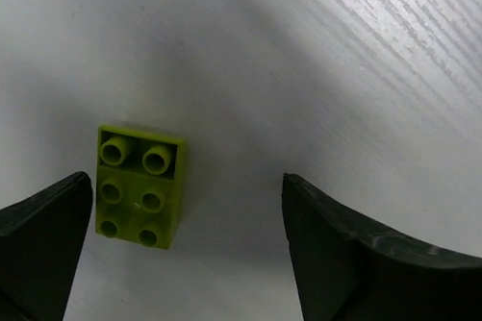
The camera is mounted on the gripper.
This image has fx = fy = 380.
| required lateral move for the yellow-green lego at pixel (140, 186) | Left |
